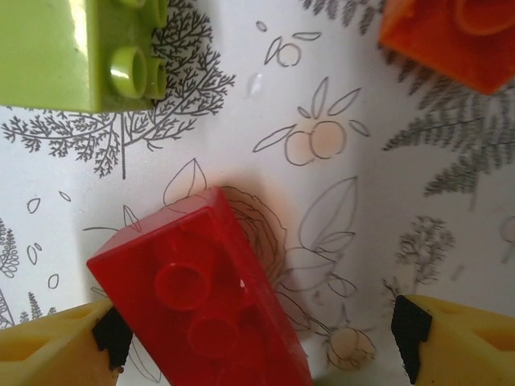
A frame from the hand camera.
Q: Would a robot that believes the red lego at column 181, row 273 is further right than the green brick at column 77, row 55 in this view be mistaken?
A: no
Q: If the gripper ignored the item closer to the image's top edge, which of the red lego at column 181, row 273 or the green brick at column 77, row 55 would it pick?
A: the red lego
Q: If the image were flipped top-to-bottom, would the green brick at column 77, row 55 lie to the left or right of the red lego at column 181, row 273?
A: left
